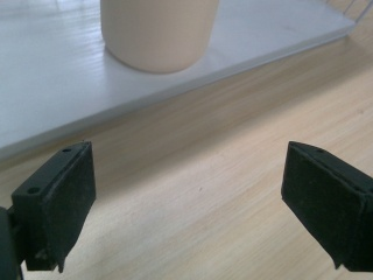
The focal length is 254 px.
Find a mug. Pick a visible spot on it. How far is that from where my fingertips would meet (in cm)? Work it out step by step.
Where the fingertips would meet: at (184, 157), depth ≈ 11.4 cm
Mug: at (159, 32), depth ≈ 16.2 cm
Forward = object depth − fingertip depth = 16.2 − 11.4 = 4.8 cm
Right of the fingertips ≈ -1.2 cm
Down from the fingertips ≈ -7.7 cm
Distance = √(forward² + right² + down²) = √(4.8² + (-1.2)² + (-7.7)²) = 9.2 cm
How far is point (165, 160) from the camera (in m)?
0.17
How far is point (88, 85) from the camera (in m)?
0.18
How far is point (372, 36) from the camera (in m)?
0.31
